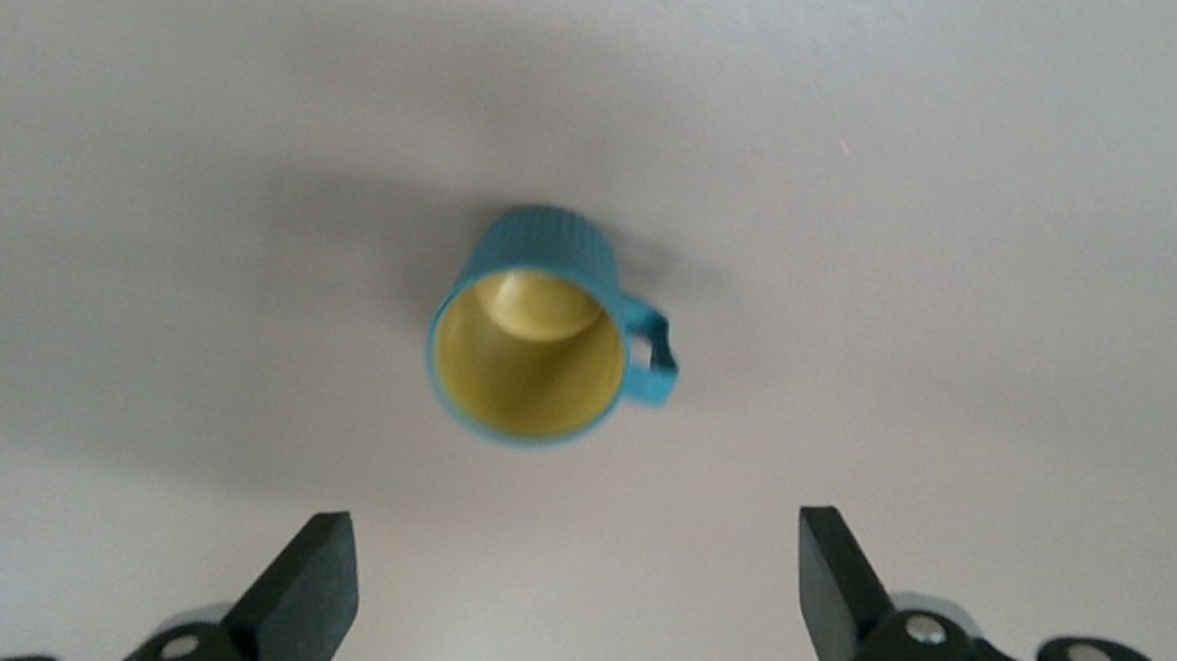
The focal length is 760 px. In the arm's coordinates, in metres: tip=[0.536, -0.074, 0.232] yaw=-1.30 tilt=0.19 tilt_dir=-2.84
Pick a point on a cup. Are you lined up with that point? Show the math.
Cup: at (534, 331)
Spot straight below the gripper: (595, 267)
Gap right in the image ≈ -0.034 m
Gap up in the image ≈ -0.056 m
Image right, in the arm's axes = (cos(yaw), sin(yaw)) = (cos(-1.30), sin(-1.30)) = (0.267, -0.964)
Image up, in the arm's axes = (-sin(yaw), cos(yaw)) = (0.964, 0.267)
Move = gap right × image right + gap up × image up = -0.034 × (0.267, -0.964) + (-0.056) × (0.964, 0.267) = (-0.063, 0.018) m
Target = tip + move = (0.536, -0.074) + (-0.063, 0.018) = (0.473, -0.056) m
Length of the move = √((-0.063)² + 0.018²) = 0.066 m
Lined up (within 0.02 m)? 0.066 ≥ 0.02, so no
